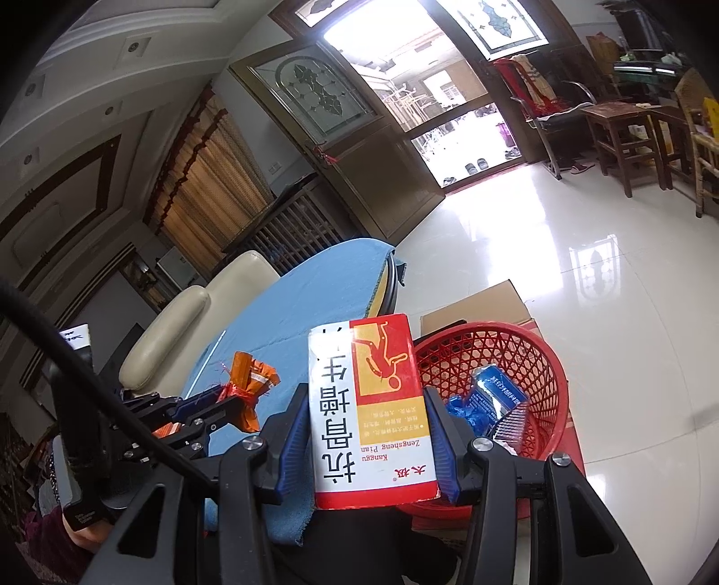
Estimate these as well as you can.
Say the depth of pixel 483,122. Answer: Approximately 2.06 m
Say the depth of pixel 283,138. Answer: Approximately 2.42 m
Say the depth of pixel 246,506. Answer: Approximately 0.05 m
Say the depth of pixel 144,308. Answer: Approximately 3.59 m
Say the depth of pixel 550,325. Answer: Approximately 0.88 m
